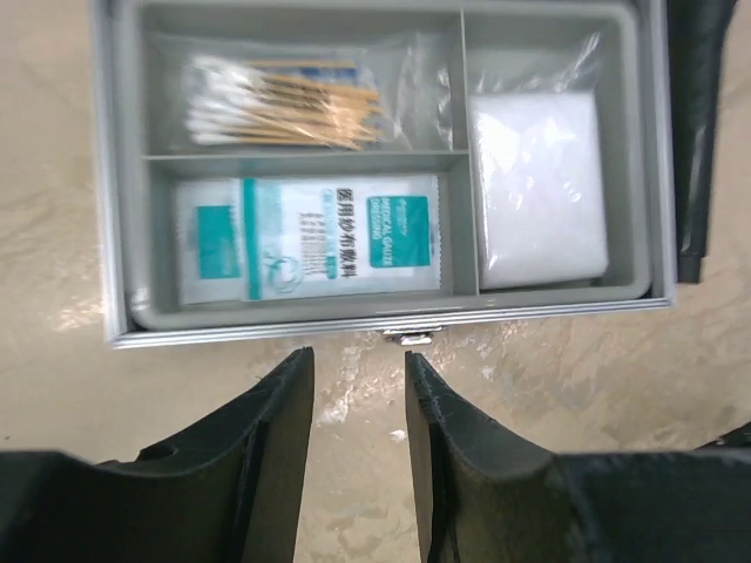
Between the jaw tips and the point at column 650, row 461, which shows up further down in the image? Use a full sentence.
In the image, the point at column 650, row 461 appears further down.

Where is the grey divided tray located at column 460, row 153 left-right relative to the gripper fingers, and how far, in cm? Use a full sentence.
Measured left/right from the fingertips, the grey divided tray sits 4.5 centimetres right.

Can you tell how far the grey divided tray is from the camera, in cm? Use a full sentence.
The estimated depth of the grey divided tray from the camera is 21.3 centimetres.

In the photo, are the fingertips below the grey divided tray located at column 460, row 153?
Yes.

